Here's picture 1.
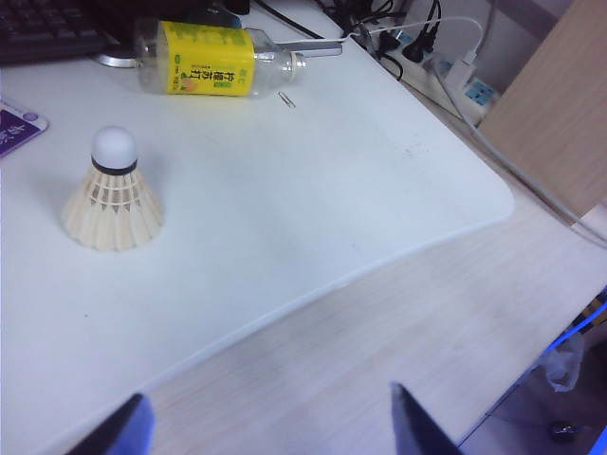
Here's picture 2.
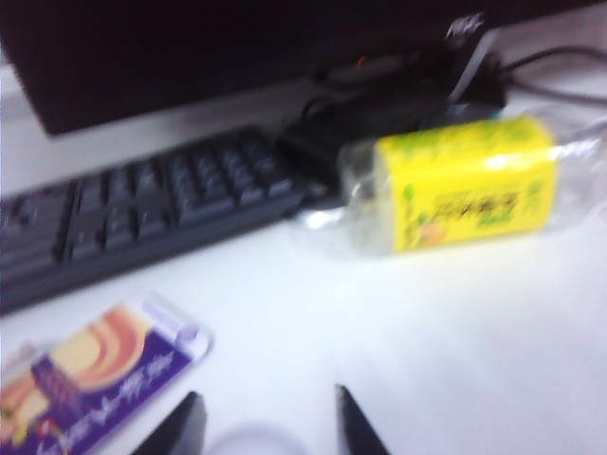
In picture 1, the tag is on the left.
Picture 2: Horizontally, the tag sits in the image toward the right.
